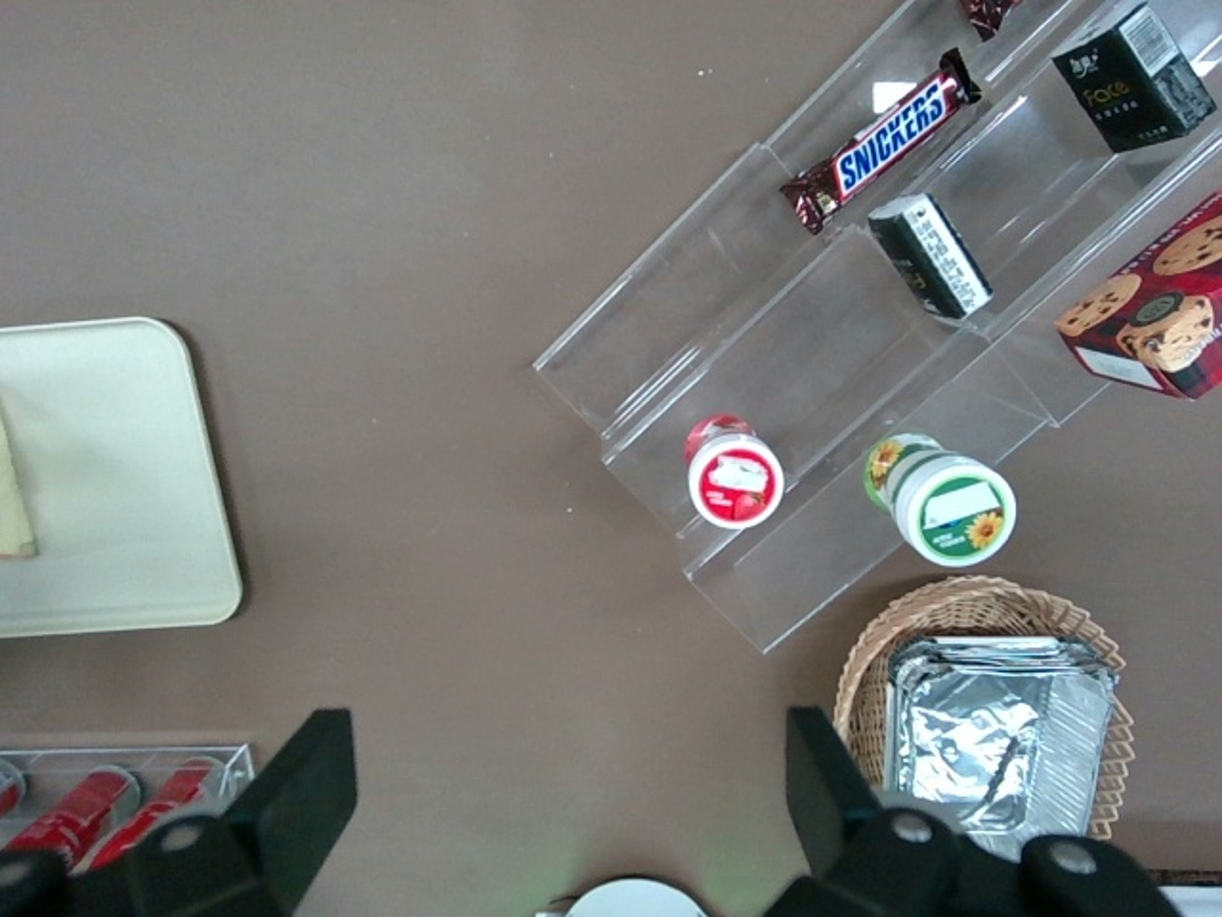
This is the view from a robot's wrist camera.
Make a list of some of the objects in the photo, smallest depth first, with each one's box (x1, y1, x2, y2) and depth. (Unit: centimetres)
- white tub with green label: [865, 434, 1016, 567]; 35.0 cm
- white and red cup: [685, 415, 785, 529]; 38.2 cm
- small black box: [869, 195, 991, 319]; 41.5 cm
- chocolate bar: [781, 50, 980, 233]; 47.4 cm
- clear plastic bin: [537, 0, 1222, 650]; 56.8 cm
- wicker basket: [834, 577, 1134, 839]; 60.8 cm

